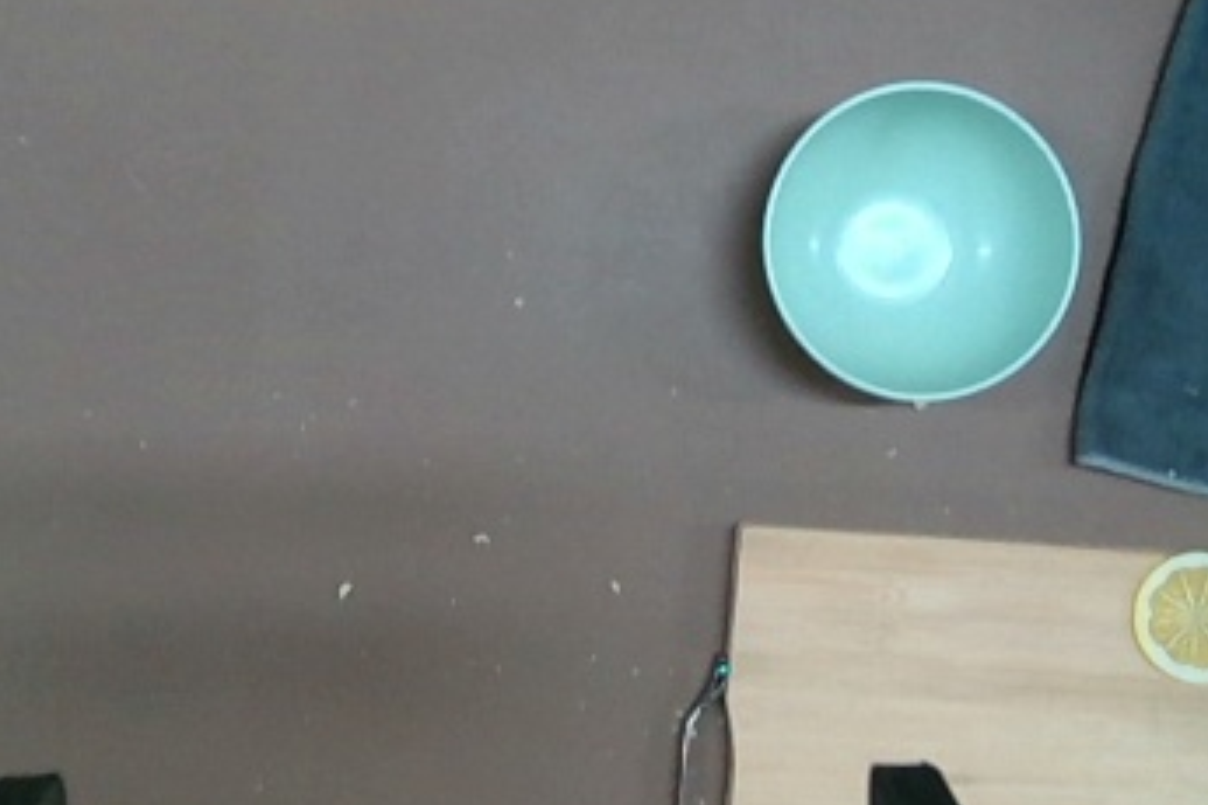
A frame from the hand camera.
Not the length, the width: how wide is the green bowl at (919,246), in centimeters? 13.2
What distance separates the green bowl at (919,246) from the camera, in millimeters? 604
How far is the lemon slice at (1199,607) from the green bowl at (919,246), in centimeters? 20.5
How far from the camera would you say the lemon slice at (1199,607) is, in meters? 0.603
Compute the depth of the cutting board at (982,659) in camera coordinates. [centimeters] 60.4
